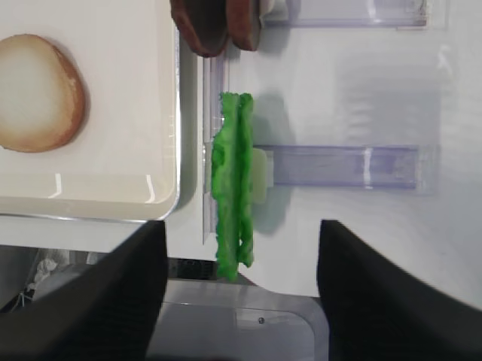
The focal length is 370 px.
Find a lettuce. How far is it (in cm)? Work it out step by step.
Location: (233, 181)
Edge pixels: (232, 93), (232, 280)
Size in the image = 280 - 93 = 187 px
Real size ≈ 10.8 cm
Distance = focal length * real size / size in the image = 370 * 10.8 / 187 = 21.4 cm
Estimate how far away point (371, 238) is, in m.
0.30
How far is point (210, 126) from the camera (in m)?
0.31
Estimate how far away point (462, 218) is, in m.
0.29
